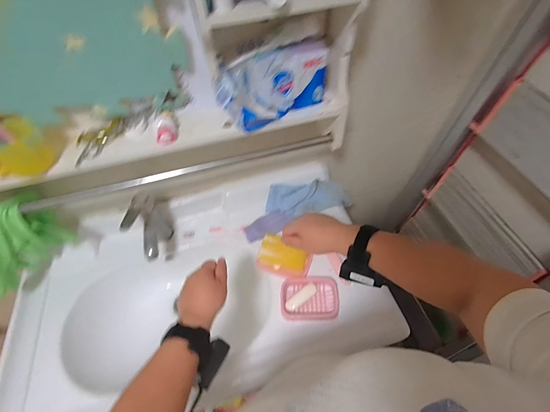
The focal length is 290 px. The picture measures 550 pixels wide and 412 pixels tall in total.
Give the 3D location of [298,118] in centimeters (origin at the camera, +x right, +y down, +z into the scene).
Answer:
(4.5, -16.5, 54.4)

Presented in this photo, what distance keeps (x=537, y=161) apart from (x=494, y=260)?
0.828ft

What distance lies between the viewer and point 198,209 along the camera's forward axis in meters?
0.778

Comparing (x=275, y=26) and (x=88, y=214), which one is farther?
(x=88, y=214)

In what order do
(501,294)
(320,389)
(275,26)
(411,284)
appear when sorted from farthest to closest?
1. (275,26)
2. (411,284)
3. (501,294)
4. (320,389)

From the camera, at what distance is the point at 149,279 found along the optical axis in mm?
787

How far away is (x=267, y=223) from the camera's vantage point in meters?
0.763

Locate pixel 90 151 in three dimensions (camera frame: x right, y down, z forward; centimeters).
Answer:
(-31.4, -9.2, 49.2)

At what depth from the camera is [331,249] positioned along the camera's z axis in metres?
0.465

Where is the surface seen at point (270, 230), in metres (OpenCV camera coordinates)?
(-0.012, 0.064, 0.763)

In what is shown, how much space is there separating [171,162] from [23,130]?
264 mm

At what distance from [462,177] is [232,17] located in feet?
2.055

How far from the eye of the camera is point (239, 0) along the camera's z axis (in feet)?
1.226

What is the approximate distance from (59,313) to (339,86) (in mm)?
789

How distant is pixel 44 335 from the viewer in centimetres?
63.8

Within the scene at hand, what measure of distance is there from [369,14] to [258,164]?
0.413 m

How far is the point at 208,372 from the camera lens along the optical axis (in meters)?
0.412

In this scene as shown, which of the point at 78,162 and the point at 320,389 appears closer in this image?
the point at 320,389

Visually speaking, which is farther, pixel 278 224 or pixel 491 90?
pixel 278 224

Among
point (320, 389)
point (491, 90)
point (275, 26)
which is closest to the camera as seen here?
point (320, 389)

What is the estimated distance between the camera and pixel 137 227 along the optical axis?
0.795 metres

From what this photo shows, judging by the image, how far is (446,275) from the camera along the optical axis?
14.20 inches

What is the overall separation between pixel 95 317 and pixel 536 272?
3.163ft
